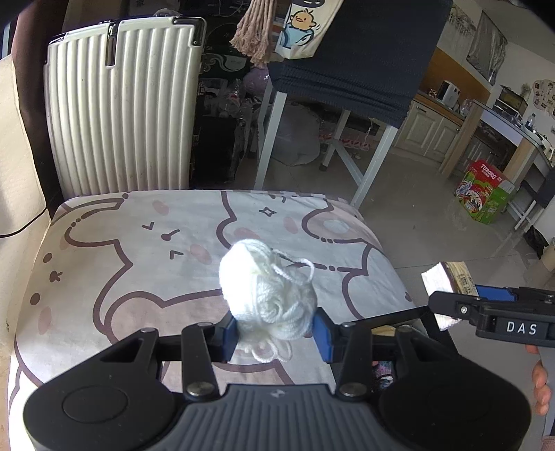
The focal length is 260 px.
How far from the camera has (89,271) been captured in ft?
1.142

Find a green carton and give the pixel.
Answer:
(482, 194)

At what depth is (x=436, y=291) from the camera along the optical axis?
0.176m

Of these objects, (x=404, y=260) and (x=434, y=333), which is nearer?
(x=434, y=333)

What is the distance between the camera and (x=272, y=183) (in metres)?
0.967

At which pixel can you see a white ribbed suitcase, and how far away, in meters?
(117, 103), 0.372 meters

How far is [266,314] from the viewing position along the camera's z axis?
0.421 ft

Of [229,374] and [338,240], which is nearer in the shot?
[229,374]

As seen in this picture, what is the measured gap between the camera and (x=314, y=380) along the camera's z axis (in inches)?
12.76

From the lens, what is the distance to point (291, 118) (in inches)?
39.19

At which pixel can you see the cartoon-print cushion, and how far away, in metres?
(121,263), 0.374 metres

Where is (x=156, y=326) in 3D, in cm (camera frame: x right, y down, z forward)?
(-16.4, 10.1, 32.0)

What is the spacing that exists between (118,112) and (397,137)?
1.731 m

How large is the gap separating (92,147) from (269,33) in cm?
42.0

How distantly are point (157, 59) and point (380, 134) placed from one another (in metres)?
1.564

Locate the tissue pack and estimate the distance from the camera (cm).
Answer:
(447, 281), 17.9 cm

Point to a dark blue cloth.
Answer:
[353, 66]

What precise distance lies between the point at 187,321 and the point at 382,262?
411mm

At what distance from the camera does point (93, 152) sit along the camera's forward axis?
16.80 inches

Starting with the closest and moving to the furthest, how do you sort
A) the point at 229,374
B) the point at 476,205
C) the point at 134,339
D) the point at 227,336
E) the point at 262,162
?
the point at 134,339 → the point at 227,336 → the point at 229,374 → the point at 262,162 → the point at 476,205

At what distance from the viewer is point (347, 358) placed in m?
0.076

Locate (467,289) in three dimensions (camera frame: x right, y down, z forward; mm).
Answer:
(170, 32, 184)
